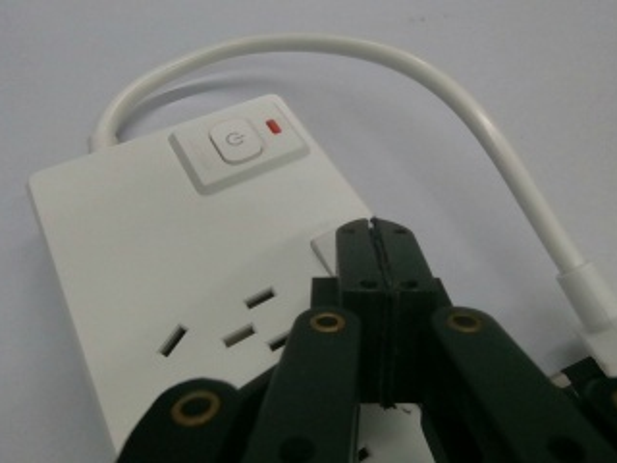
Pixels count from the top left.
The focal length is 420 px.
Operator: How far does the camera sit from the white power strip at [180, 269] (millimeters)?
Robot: Roughly 114 mm
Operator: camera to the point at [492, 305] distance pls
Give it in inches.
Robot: Roughly 5 in
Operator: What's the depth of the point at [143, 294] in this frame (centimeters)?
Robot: Roughly 11 cm
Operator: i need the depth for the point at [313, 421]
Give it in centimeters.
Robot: Roughly 5 cm
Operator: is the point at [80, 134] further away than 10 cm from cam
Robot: Yes
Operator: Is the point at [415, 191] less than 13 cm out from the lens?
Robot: No
